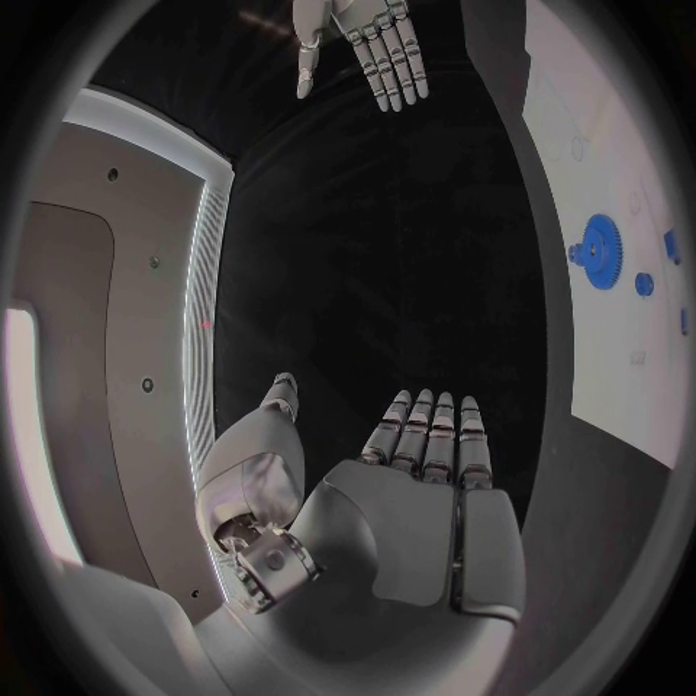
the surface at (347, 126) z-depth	63.2 cm.
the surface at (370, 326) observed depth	62.2 cm.
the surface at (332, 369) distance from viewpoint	69.5 cm.
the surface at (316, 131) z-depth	70.7 cm.
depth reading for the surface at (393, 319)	58.5 cm.
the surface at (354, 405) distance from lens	65.7 cm.
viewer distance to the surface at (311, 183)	72.6 cm.
